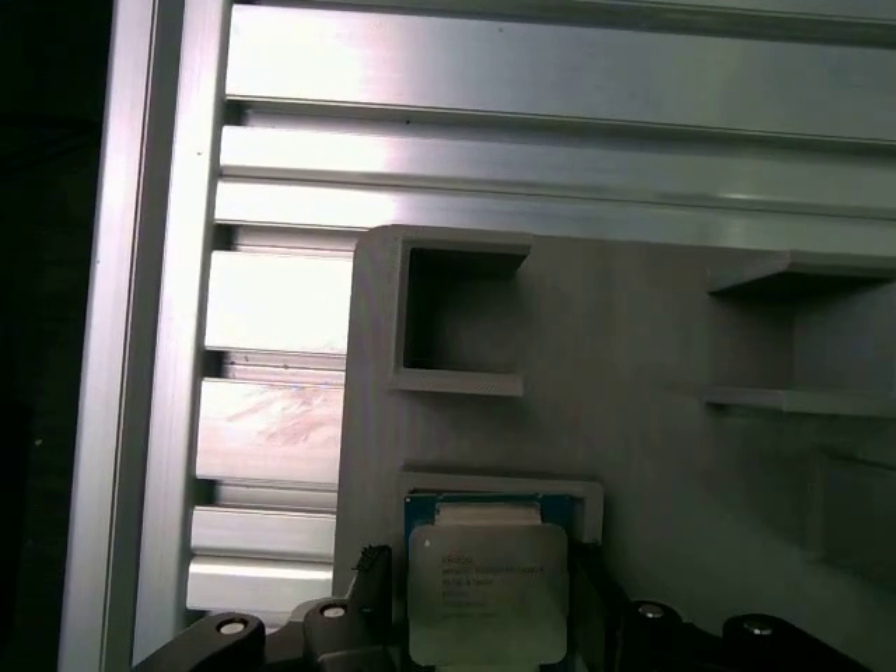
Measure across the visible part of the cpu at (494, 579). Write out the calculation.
Real size ≈ 4.2 cm
Endpoints: (406, 579), (569, 579)
Size in the image = 569 - 406 = 163 px
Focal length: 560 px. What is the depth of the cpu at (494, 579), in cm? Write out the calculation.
Depth = focal length * real size / size in the image = 560 * 4.2 / 163 = 14.4 cm
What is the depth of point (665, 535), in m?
0.164
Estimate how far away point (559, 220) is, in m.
0.174
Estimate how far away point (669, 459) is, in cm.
16.5
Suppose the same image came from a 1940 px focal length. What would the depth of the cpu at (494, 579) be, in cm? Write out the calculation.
Depth = focal length * real size / size in the image = 1940 * 4.2 / 163 = 50.0 cm
